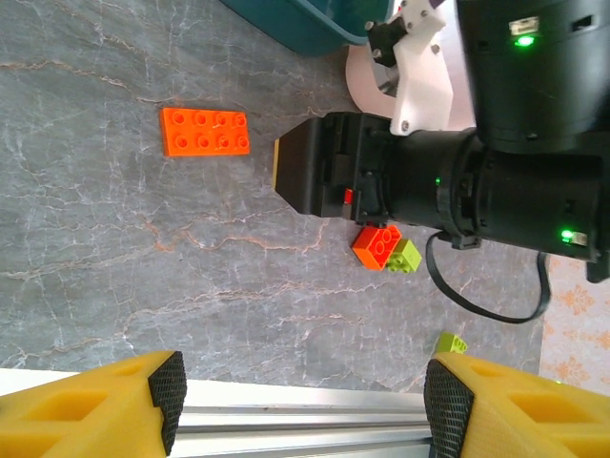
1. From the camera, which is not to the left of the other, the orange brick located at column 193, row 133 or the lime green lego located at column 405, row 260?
the lime green lego
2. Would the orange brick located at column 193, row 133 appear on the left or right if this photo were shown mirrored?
right
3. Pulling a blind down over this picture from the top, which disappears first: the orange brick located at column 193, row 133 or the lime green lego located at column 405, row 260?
the orange brick
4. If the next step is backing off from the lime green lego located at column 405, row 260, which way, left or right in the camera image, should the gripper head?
left
